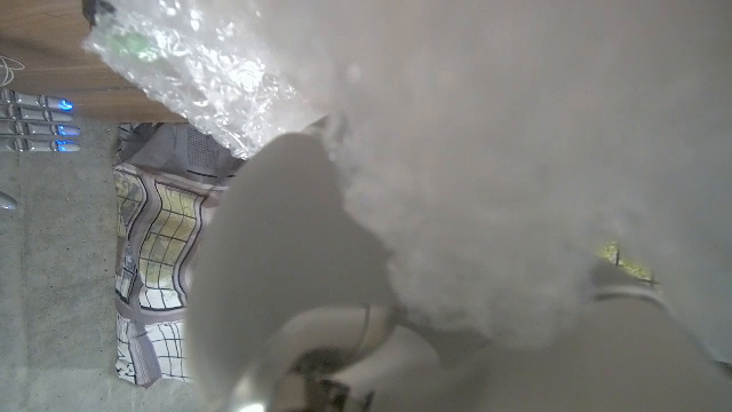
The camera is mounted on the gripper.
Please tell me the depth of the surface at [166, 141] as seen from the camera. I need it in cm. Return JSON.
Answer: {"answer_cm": 85.0}
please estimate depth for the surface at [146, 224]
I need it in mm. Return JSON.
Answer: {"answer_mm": 827}
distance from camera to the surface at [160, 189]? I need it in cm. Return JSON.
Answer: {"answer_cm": 82.1}
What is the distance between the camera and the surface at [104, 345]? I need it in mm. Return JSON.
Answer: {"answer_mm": 921}
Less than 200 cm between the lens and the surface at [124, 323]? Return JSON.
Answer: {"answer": true}
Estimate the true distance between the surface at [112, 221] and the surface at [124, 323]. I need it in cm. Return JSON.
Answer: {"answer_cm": 33.2}
